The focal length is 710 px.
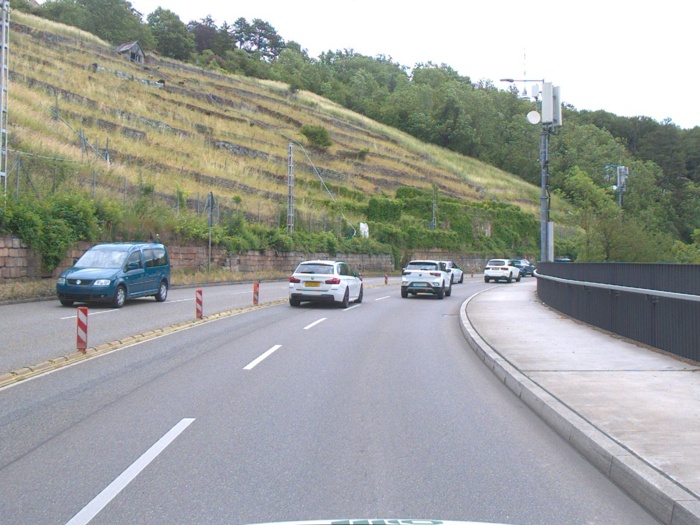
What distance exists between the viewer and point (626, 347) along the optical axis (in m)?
11.3

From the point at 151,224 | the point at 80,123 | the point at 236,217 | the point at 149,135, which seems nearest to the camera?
the point at 151,224

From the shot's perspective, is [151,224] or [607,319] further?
[151,224]

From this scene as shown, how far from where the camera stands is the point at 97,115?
58332 mm

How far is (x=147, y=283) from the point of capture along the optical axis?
21.6m

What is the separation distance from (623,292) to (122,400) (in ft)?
30.4

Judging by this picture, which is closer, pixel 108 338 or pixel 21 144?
pixel 108 338

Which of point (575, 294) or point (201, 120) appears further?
point (201, 120)

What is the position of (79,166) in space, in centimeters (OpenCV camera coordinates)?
(-1263, -426, 3300)

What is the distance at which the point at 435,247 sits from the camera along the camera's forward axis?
7143 centimetres

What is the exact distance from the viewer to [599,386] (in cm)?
798

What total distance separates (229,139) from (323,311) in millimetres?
50450

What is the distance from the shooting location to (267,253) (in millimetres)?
42567

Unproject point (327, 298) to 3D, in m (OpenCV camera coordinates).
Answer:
(-0.70, 1.03, 21.47)

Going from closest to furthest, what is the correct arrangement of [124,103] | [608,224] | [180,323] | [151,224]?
1. [180,323]
2. [151,224]
3. [608,224]
4. [124,103]

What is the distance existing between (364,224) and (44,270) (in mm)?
38958

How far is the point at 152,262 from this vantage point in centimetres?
2222

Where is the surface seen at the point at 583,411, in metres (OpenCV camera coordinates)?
(2.20, 1.33, 6.67)

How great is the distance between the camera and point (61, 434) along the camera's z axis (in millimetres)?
6189

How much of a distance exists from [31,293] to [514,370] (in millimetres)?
16692

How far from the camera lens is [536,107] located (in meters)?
34.6

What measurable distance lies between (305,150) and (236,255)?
37.8 meters

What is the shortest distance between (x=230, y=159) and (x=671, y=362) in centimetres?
5895
